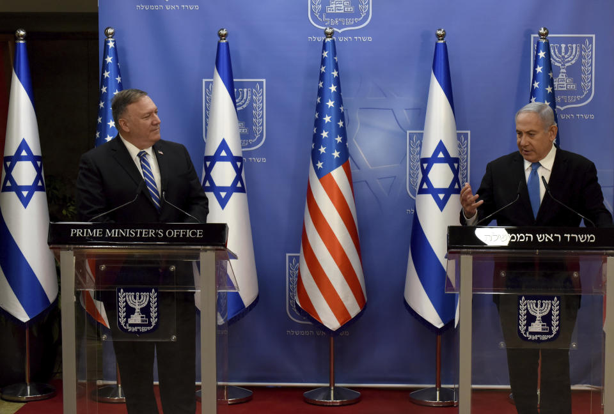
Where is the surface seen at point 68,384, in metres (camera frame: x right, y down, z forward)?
(-0.88, 0.66, 2.57)

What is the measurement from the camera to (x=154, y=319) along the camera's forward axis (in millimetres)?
2566

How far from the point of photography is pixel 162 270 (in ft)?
8.40

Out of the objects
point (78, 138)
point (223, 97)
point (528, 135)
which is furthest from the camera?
point (78, 138)

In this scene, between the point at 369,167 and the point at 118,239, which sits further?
the point at 369,167

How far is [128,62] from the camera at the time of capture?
4.56m

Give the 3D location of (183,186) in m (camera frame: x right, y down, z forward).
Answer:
(-0.57, -0.10, 3.24)

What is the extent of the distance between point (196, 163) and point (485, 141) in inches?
74.2

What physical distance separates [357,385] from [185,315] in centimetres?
229

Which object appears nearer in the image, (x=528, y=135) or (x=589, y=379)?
(x=589, y=379)

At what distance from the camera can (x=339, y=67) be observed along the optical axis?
14.8 ft

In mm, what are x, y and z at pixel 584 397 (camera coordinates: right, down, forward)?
(997, 684, 2508)

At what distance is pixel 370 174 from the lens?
4.54m

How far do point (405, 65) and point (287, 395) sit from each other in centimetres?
225

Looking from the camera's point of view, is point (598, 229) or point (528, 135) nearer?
point (598, 229)

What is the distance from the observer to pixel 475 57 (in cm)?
448

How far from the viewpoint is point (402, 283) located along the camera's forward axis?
458 cm

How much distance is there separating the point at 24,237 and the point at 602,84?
376 cm

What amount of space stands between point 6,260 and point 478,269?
311 cm

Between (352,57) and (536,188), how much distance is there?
66.7 inches

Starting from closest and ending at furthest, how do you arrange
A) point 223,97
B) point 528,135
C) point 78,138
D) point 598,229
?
point 598,229
point 528,135
point 223,97
point 78,138

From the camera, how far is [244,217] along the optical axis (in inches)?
169

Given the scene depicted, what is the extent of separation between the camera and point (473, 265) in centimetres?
252
